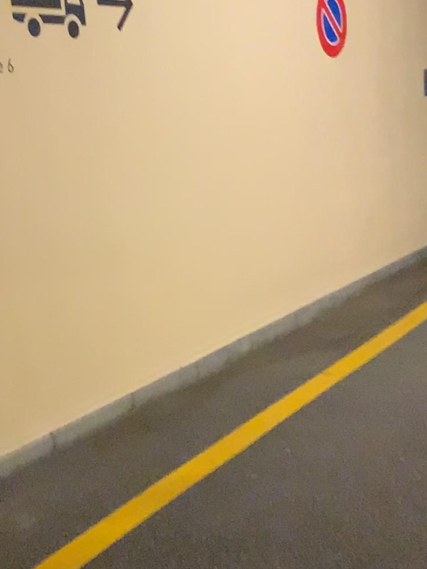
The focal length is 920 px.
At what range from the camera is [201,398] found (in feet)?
15.7

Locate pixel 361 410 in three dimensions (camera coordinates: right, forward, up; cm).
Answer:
(70, 442, -60)

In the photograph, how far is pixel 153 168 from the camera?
4.90 meters

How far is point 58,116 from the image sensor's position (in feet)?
14.0

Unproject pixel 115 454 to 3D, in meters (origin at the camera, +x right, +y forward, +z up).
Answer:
(-0.44, 4.08, -0.76)

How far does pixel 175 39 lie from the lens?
5.03 metres

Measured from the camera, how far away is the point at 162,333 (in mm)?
4979

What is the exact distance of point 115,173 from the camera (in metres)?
4.63

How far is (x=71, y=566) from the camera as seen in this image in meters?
3.03

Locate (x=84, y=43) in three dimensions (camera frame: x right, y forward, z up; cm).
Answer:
(-62, 442, 116)

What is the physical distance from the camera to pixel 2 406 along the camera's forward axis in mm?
3986

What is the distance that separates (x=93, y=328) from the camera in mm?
4514
